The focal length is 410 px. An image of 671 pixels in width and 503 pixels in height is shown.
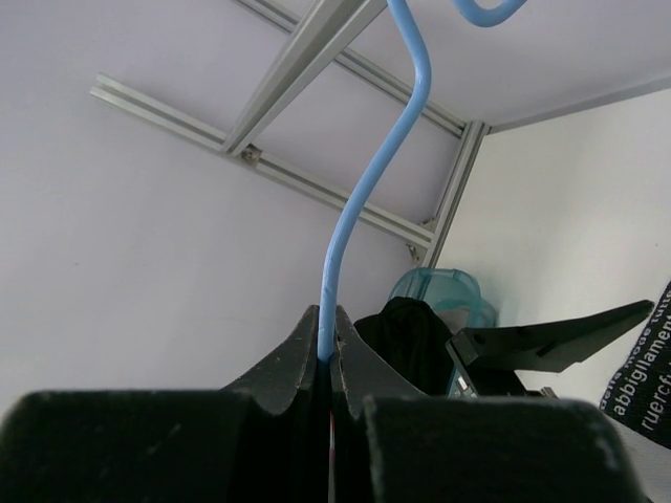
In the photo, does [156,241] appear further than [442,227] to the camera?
No

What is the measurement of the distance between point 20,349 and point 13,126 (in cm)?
36.1

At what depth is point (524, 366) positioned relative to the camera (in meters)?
0.252

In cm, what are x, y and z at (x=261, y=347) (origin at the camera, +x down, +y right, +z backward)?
(18.6, -14.9, -82.7)

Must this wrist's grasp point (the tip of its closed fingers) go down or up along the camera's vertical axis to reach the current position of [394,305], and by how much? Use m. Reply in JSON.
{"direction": "down", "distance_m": 0.063}

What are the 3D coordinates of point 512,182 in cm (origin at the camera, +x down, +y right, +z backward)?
(-13.6, 33.2, -76.7)

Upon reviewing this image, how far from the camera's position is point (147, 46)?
0.699 metres

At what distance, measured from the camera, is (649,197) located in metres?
0.530

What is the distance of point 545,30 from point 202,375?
0.814 m

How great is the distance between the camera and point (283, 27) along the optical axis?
2.546ft

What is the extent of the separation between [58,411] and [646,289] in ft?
2.000

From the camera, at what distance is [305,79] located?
13.44 inches

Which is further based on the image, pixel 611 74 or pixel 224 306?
pixel 224 306

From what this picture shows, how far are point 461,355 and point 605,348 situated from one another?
377 millimetres

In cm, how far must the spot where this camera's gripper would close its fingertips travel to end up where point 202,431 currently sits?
11.8

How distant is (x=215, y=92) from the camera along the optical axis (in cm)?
74.7

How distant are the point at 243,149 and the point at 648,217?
60.8 cm

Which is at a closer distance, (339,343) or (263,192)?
(339,343)

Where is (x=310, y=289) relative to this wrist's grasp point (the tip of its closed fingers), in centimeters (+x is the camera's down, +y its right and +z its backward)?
(5.2, -4.7, -70.3)

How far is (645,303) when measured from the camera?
0.805 feet

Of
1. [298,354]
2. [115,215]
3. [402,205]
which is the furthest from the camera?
[402,205]

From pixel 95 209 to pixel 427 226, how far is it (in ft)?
2.120

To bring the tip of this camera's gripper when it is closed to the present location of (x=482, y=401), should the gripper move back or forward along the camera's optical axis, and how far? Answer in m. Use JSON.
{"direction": "back", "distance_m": 0.115}

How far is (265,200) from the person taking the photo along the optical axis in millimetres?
799

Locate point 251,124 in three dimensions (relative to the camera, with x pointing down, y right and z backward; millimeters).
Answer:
(-165, -107, -518)

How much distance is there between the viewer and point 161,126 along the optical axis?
0.688m

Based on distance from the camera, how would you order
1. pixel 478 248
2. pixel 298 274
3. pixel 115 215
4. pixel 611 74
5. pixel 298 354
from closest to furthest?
pixel 298 354
pixel 611 74
pixel 115 215
pixel 478 248
pixel 298 274
